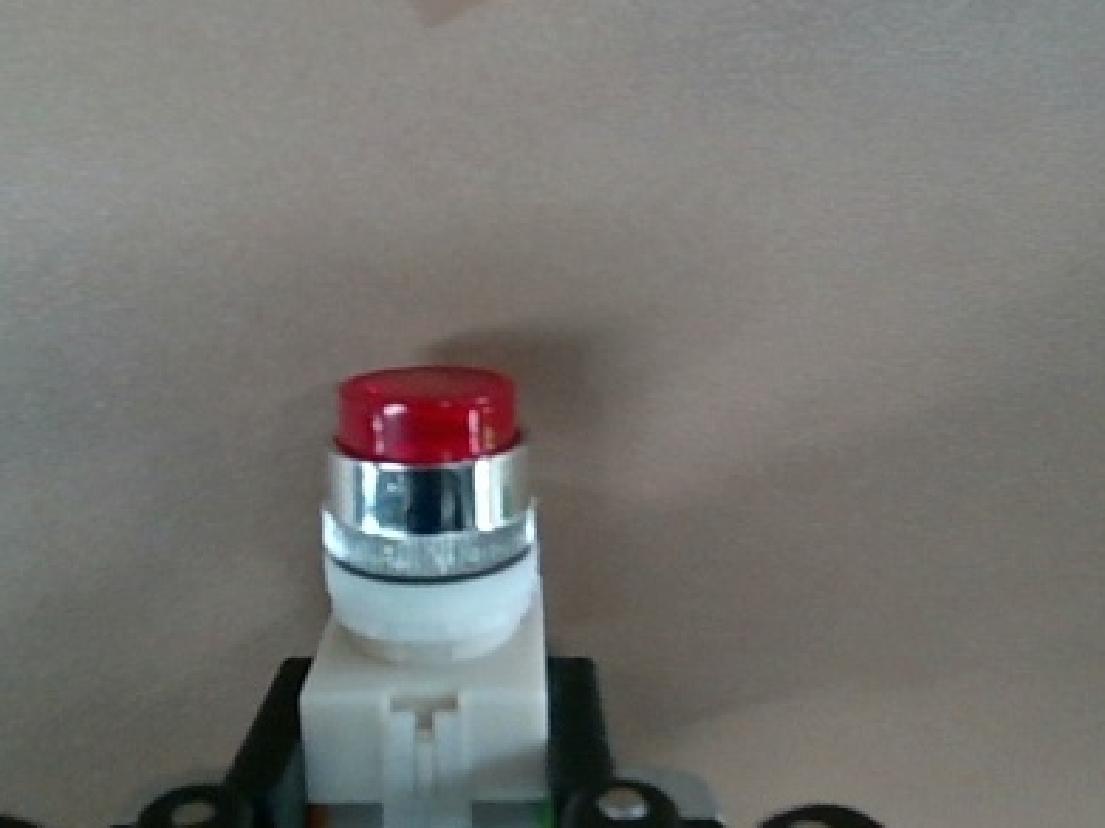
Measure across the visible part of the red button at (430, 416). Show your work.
Real size ≈ 2.2 cm
Endpoints: (340, 416), (515, 416)
Size in pixels = 515 − 340 = 175 px
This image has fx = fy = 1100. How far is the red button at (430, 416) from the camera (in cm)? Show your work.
Distance from the camera = focal length × real size ÷ size in pixels = 1100 × 2.2 ÷ 175 = 13.8 cm
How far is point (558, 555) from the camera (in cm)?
16.5
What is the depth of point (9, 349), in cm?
15.9
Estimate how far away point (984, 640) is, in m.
0.167
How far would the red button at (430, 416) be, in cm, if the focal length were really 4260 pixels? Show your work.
Distance from the camera = focal length × real size ÷ size in pixels = 4260 × 2.2 ÷ 175 = 53.6 cm
